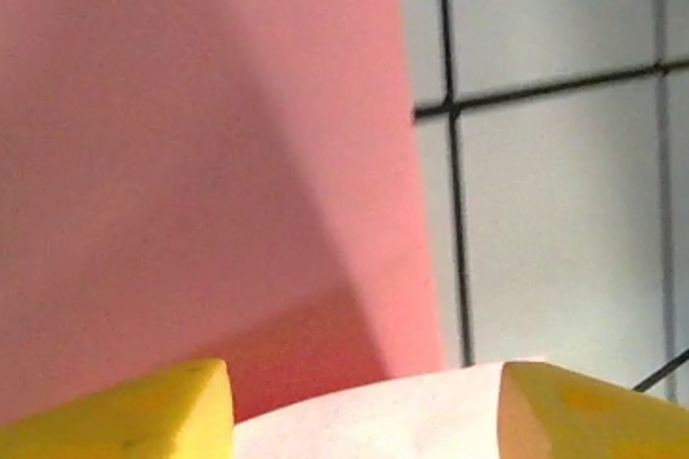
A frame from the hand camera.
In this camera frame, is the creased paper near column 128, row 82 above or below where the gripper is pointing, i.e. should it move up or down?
up
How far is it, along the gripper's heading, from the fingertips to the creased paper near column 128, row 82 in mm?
46
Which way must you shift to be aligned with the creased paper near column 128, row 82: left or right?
left
